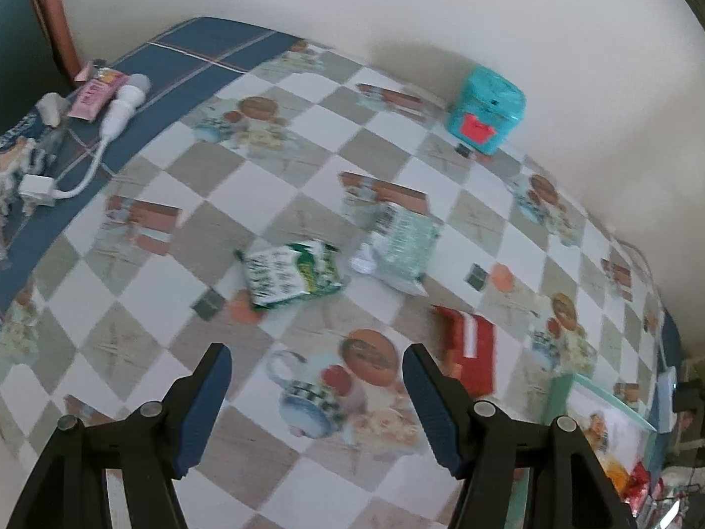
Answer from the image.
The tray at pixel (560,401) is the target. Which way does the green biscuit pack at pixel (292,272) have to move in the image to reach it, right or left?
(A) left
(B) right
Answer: (B)
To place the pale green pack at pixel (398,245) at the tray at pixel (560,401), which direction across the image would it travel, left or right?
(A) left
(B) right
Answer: (B)
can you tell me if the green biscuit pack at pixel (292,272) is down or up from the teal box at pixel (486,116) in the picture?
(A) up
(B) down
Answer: (B)
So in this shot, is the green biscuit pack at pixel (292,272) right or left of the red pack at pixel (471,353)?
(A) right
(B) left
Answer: (B)
